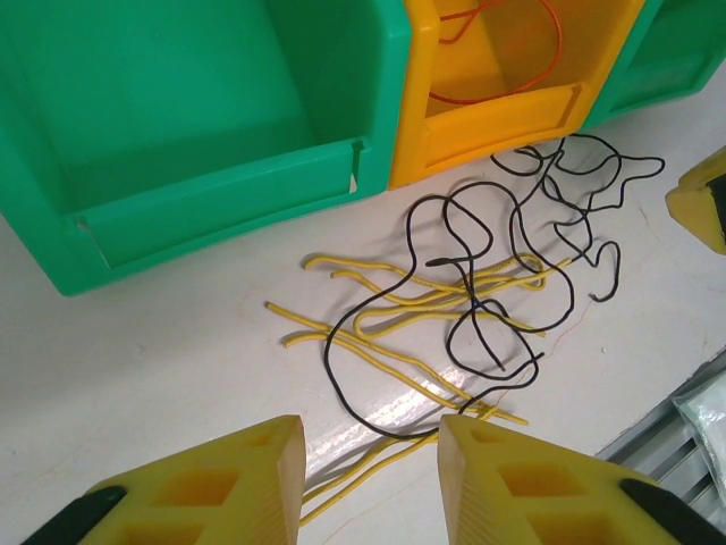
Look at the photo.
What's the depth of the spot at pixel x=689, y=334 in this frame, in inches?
~12.1 in
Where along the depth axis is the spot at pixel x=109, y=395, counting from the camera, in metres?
~0.163 m
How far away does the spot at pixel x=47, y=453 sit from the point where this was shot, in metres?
~0.154 m
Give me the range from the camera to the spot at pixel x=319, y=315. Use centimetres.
~19.9 cm
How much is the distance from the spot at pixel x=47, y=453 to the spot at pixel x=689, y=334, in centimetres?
~37.2 cm
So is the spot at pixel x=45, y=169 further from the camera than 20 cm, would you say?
no
